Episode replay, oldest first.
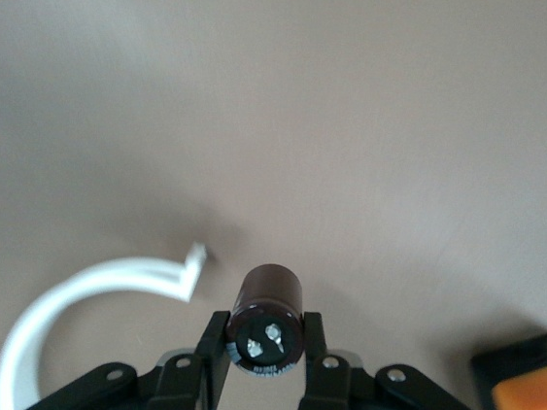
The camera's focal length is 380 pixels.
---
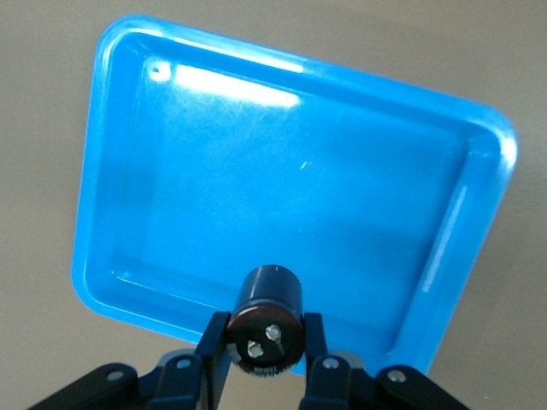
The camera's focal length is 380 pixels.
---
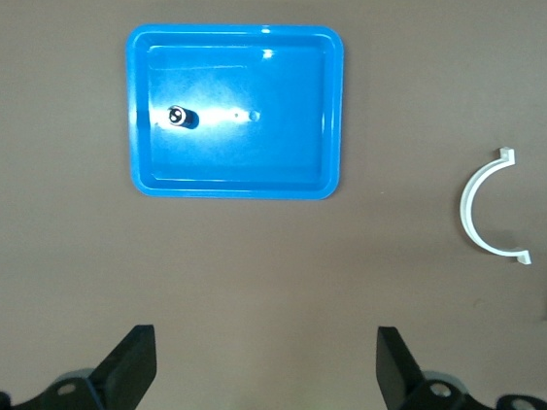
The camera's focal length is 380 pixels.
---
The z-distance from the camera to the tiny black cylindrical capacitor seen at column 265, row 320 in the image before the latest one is 5.7 inches.
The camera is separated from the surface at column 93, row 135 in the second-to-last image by 12.3 inches.
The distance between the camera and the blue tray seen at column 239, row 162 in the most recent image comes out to 24.7 inches.
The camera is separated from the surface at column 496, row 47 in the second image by 11.1 inches.
